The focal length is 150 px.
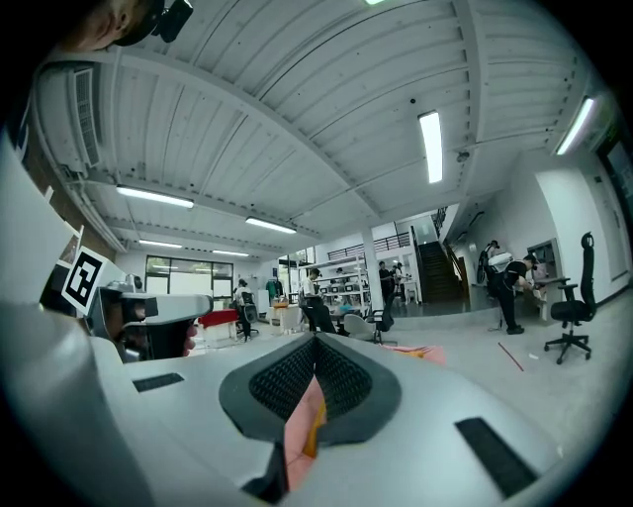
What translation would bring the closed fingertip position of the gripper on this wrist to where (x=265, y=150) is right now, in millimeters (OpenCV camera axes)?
(-635, -1398, 1476)

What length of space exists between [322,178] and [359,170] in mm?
591

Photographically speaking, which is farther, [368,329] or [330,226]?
[330,226]

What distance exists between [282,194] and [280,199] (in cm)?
16.4

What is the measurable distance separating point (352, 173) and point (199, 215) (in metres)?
3.21

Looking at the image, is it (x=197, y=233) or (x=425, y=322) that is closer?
(x=425, y=322)

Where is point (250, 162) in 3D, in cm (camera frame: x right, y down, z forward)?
(-90.0, -128.7, 174.0)

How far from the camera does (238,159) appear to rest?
164.7cm

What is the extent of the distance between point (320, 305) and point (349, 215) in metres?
2.38

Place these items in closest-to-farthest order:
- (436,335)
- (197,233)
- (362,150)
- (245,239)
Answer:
1. (362,150)
2. (436,335)
3. (197,233)
4. (245,239)

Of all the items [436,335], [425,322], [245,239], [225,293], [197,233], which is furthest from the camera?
[225,293]

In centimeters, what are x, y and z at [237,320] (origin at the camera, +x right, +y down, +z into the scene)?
(-189.1, 151.0, 318.2)

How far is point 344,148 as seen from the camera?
1.66m

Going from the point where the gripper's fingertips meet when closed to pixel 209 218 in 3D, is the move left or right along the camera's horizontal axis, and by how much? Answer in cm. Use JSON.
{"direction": "left", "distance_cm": 243.0}

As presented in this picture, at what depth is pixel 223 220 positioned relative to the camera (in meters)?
3.08

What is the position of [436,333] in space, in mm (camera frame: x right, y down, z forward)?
(2390, 1514, 2312)

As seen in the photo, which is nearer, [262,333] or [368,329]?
[368,329]

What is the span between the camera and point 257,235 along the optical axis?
4136 mm

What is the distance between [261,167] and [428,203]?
3380 mm

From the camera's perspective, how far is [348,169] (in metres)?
2.06

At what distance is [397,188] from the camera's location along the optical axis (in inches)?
99.04

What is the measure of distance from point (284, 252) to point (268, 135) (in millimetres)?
4198

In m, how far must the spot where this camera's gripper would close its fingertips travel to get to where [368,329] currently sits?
2.06

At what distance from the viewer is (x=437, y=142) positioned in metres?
1.04

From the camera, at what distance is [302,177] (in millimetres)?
2176

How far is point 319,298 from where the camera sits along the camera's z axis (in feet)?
6.85

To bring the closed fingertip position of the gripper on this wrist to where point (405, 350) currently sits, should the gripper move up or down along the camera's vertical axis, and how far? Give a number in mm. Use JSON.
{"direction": "down", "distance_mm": 357}
